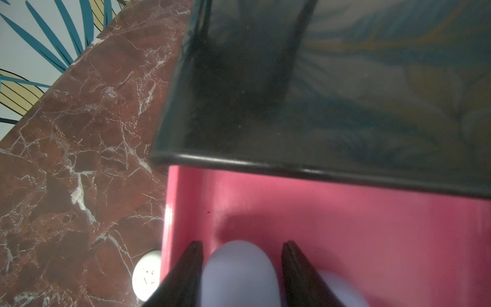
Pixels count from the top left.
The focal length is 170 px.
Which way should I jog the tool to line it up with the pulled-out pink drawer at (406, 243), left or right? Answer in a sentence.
To reach the pulled-out pink drawer, the hand has to go right.

